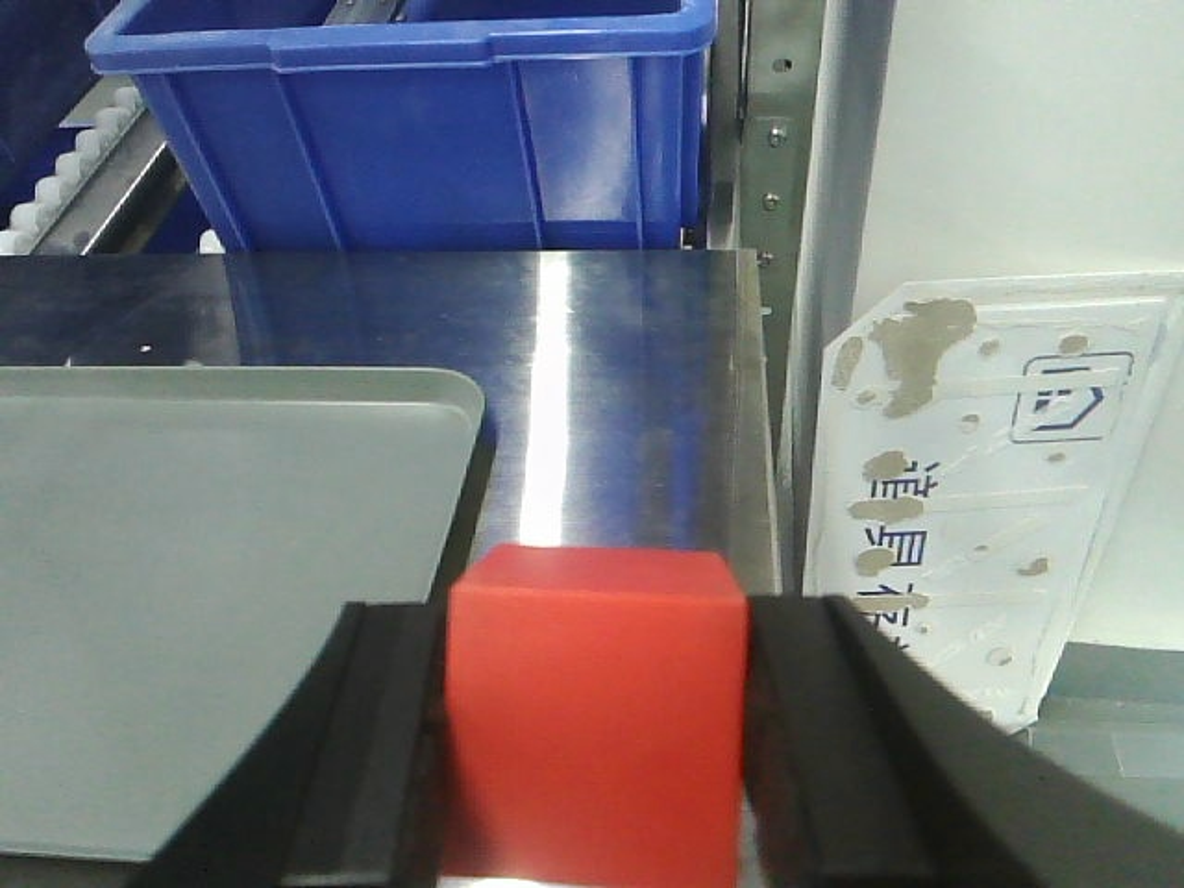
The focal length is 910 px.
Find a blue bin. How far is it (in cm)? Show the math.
Location: (474, 124)
Endpoints: (161, 124), (702, 124)
Apparent span = 702 - 161 = 541 px
Actual span ≈ 31.4 cm
Distance from the camera = focal length · actual span / apparent span = 910 · 31.4 / 541 = 52.8 cm
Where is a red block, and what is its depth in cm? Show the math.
Location: (594, 679)
Endpoints: (448, 713), (740, 721)
Apparent span = √((740 - 448)² + (721 - 713)²) = 292 px
Actual span ≈ 3.2 cm
Distance from the camera = focal length · actual span / apparent span = 910 · 3.2 / 292 = 10.0 cm
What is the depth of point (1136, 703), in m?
1.188
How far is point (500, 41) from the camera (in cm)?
48.3
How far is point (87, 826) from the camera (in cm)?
29.4
